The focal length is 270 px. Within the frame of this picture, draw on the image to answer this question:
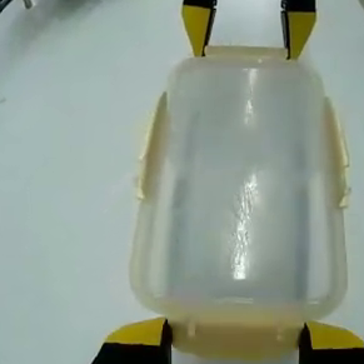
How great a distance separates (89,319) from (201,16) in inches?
9.93

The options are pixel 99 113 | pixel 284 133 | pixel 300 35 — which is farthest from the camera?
pixel 99 113

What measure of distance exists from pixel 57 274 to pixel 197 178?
0.533 feet

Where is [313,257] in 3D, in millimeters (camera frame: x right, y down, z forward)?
(82, 48, 148)

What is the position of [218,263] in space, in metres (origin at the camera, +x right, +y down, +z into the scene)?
(0.021, 0.050, 0.157)

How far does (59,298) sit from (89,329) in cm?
4.2

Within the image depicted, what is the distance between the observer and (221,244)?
16.2 cm

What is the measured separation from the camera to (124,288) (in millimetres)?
206

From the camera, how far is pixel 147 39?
342 millimetres

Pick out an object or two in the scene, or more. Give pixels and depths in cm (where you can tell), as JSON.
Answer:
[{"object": "clear plastic food container", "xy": [239, 190]}, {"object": "white table", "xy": [19, 215], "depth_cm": 26.0}]

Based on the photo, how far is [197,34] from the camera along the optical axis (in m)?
0.169

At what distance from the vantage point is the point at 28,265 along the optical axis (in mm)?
233

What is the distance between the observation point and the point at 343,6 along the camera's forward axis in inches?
13.02

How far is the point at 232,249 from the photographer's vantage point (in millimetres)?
159

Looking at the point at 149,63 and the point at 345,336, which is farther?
the point at 149,63

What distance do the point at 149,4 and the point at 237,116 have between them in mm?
354

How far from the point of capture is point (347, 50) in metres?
0.277

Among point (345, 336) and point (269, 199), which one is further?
point (269, 199)
